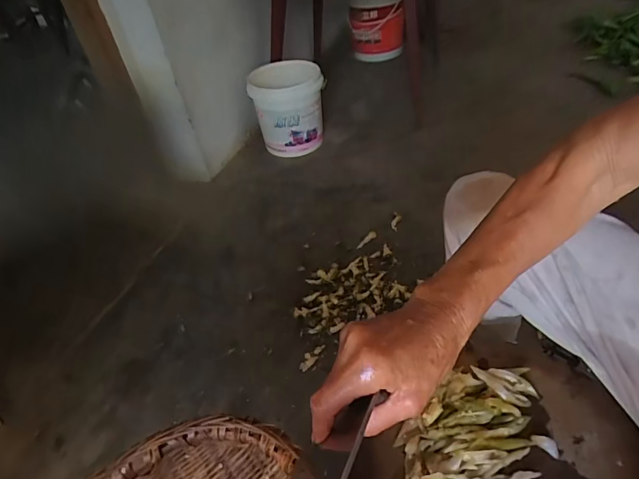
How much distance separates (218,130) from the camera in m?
1.492

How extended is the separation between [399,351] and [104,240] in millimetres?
1495

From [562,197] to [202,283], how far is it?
3.001 feet

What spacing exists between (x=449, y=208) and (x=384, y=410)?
0.325 meters

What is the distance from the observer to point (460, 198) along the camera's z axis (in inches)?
20.29

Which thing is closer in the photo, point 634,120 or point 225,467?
point 634,120

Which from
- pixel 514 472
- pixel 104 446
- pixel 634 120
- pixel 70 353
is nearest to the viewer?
pixel 634 120

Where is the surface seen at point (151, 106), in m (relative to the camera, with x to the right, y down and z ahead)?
(-0.494, -0.392, 1.212)

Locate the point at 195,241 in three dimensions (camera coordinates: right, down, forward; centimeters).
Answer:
(-35.5, 0.6, 117.8)

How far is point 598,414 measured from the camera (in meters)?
0.479

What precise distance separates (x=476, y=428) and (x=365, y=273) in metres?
0.605

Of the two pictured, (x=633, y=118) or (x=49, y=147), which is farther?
(x=49, y=147)

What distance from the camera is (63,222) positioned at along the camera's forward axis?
5.029 ft

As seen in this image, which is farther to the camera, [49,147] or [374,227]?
[49,147]

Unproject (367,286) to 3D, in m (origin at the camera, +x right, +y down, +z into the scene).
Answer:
(0.119, 0.116, 1.019)

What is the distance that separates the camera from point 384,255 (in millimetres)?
1102

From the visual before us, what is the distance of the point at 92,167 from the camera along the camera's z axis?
1570 mm

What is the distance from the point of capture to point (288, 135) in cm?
143.4

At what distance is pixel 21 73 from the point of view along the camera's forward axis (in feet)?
5.055

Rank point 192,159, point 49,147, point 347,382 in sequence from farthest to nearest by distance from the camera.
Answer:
point 49,147
point 192,159
point 347,382

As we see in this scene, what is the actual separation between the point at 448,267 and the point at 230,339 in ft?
2.322

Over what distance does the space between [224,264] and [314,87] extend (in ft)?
2.281

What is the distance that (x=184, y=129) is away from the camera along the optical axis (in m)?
1.216
